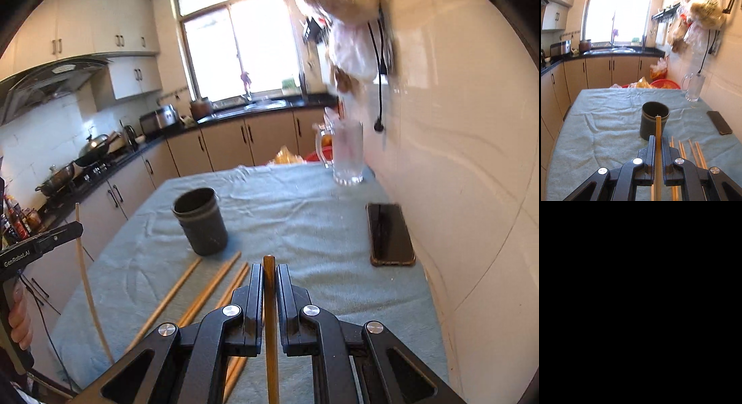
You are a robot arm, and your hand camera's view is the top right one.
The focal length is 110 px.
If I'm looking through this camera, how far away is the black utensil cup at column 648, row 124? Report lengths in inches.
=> 12.1 inches
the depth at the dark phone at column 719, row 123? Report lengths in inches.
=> 16.7 inches
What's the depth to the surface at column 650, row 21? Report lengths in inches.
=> 64.3 inches
